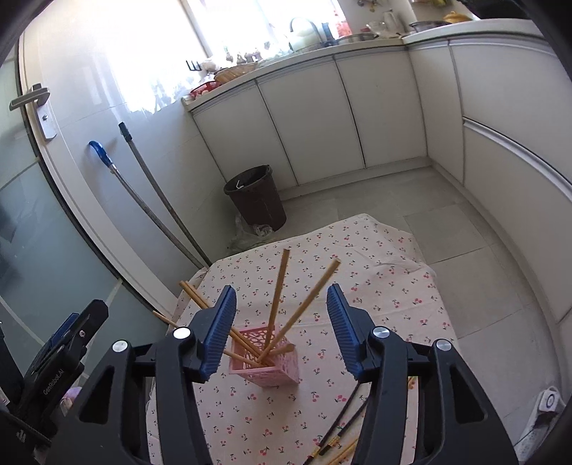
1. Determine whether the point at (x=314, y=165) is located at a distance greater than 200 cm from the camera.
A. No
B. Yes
A. No
